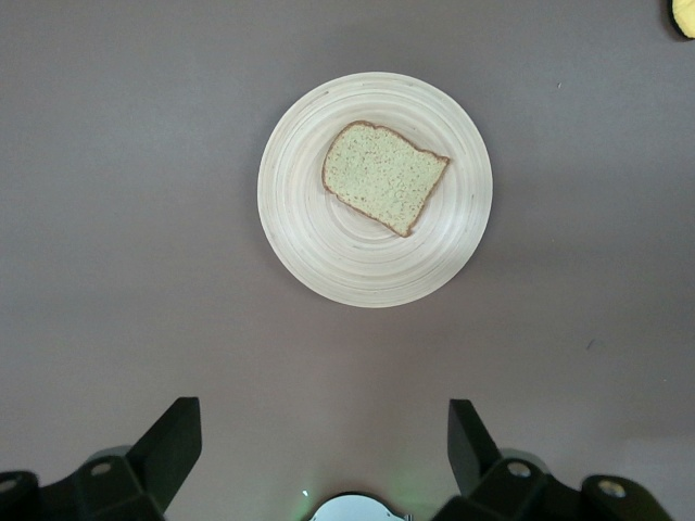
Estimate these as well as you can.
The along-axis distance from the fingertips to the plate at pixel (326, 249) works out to 43 cm.
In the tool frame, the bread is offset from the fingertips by 5 cm to the right, 14 cm up and 40 cm forward.
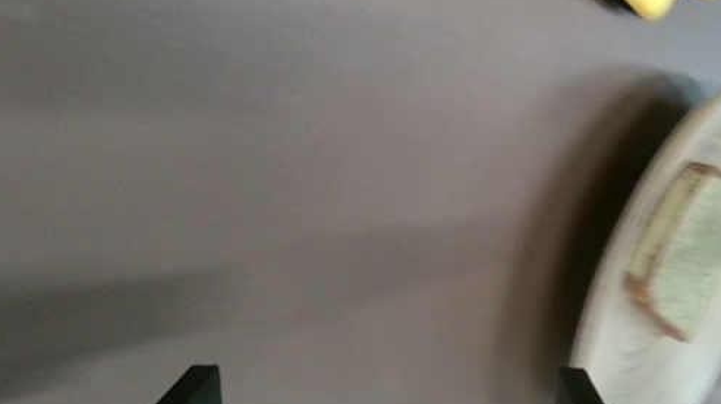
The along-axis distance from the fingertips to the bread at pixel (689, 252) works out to 21 cm.
